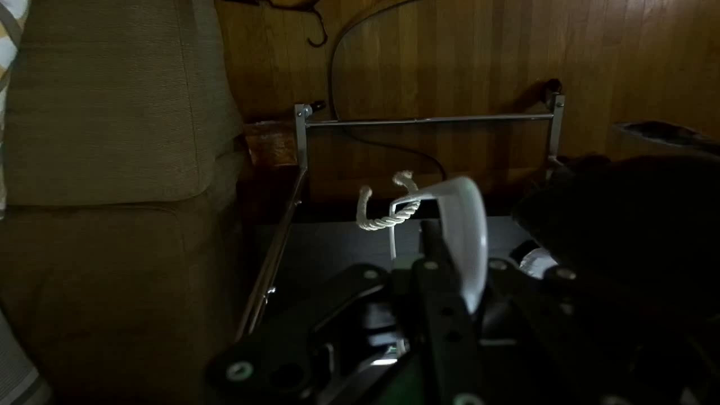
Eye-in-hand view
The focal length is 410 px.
Give me the depth of point x=228, y=22. I need it in centimeters.
Answer:
Roughly 111.0 centimetres.
Measure the straight-line distance from point x=345, y=107 to point x=228, y=22. I need it in centimeters.
Answer:
Roughly 38.5 centimetres.
Next, the distance between point x=234, y=324 and point x=482, y=81. I need it in centimeters.
Answer:
Roughly 95.9 centimetres.
Estimate how far from the lens point x=482, y=81 is. I need it in centimeters.
Answer:
Roughly 118.9 centimetres.
Measure the straight-line distance from point x=346, y=153 to point x=549, y=98. I need it in centimeters.
Answer:
Roughly 59.0 centimetres.
